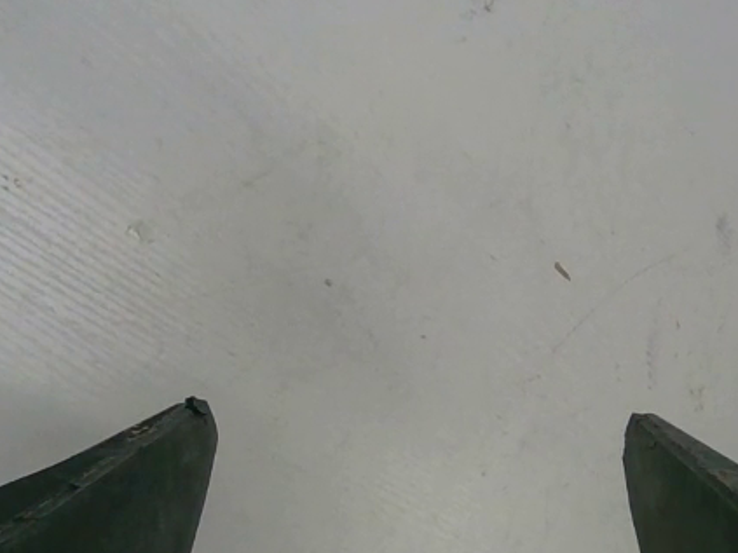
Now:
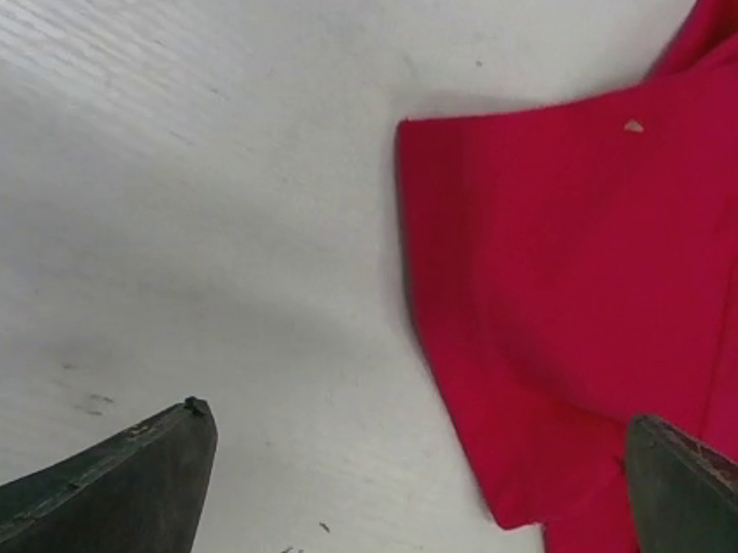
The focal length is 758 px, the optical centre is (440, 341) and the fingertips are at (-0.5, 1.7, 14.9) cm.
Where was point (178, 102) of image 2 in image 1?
[206, 361]
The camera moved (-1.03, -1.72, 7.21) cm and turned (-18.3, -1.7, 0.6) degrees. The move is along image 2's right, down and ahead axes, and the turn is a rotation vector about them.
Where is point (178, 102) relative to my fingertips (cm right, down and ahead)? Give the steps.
Match in image 1: (206, 361)
Lens distortion: small
Corrected for the turn = (206, 361) rotated by (18.3, 1.7, -0.6) degrees = (220, 116)
Parallax in x = 220 - 178 = 42 px
Pixels from centre = 220 - 440 = -220 px
Depth = (focal length × move right - pixels from centre × move ahead) / parallax = (758 × (-1.03) - (-220) × 7.21) / 42 = (-780.74 - (-1586.2)) / 42 = 805.46 / 42 = 19.2 cm
Right of the camera = (x - centre x) × depth / focal length = (178 - 440) × 19.2 / 758 = -6.6 cm
Down from the camera = (y - centre y) × depth / focal length = (102 - 341) × 19.2 / 758 = -6.1 cm
From the fingertips = (right, down, depth) - fingertips = (-6.6, -6.1, 19.2) - (-0.5, 1.7, 14.9) = (-6.1, -7.8, 4.3) cm
Between the fingers? no
